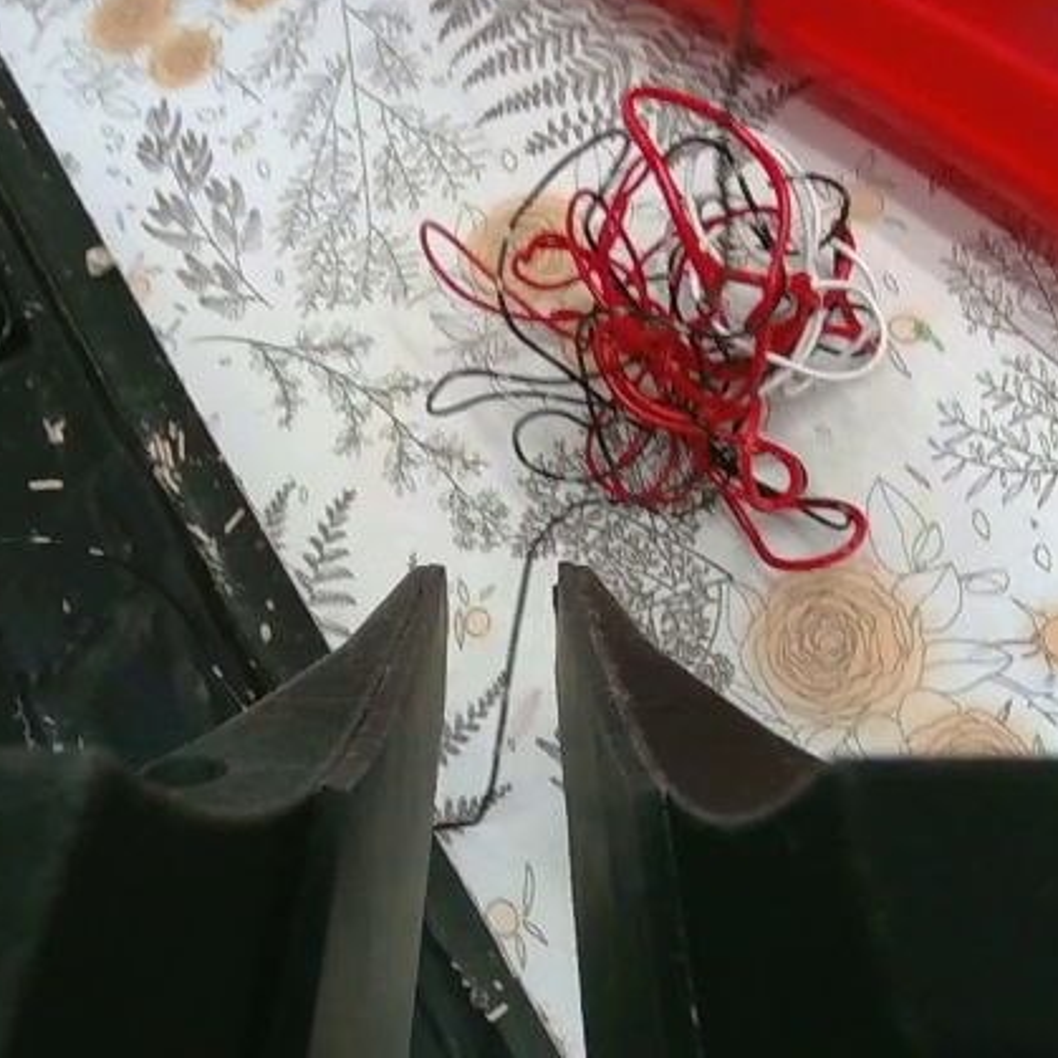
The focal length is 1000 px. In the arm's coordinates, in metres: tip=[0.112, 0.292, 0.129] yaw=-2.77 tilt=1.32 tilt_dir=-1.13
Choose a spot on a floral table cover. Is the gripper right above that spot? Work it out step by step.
Floral table cover: at (286, 54)
Where the gripper would land: (619, 723)
Offset right in the image ≈ -0.112 m
Offset up in the image ≈ 0.245 m
Image right, in the arm's axes = (cos(yaw), sin(yaw)) = (cos(-2.77), sin(-2.77)) = (-0.932, -0.363)
Image up, in the arm's axes = (-sin(yaw), cos(yaw)) = (0.363, -0.932)
Move = offset right × image right + offset up × image up = -0.112 × (-0.932, -0.363) + 0.245 × (0.363, -0.932) = (0.193, -0.188) m
Target = tip + move = (0.112, 0.292) + (0.193, -0.188) = (0.305, 0.104) m
Distance to move = √(0.193² + (-0.188)²) = 0.269 m
Lined up (within 0.02 m)? 0.269 ≥ 0.02, so no
